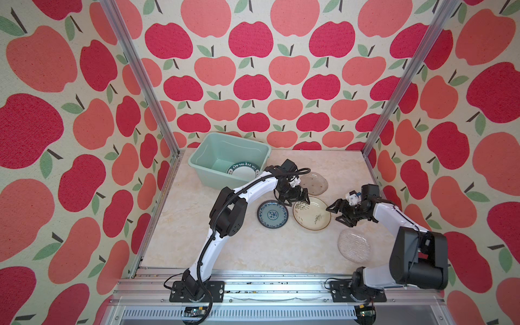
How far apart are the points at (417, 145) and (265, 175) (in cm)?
68.5
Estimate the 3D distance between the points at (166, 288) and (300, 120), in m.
0.99
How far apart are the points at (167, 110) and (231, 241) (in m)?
0.75
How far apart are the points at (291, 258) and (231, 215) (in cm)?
41.3
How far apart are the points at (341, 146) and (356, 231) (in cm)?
55.7
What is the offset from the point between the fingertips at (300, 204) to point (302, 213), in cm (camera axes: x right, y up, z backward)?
2.2, -4.8, -4.4
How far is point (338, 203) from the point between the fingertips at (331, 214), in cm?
9.5
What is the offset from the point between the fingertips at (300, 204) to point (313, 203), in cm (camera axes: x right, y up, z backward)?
7.9, -0.7, -6.8
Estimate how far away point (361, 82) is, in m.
0.95
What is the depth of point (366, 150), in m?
1.24
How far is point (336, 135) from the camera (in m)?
1.19
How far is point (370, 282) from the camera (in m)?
0.62
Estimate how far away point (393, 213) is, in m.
0.57
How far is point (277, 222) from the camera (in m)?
0.93
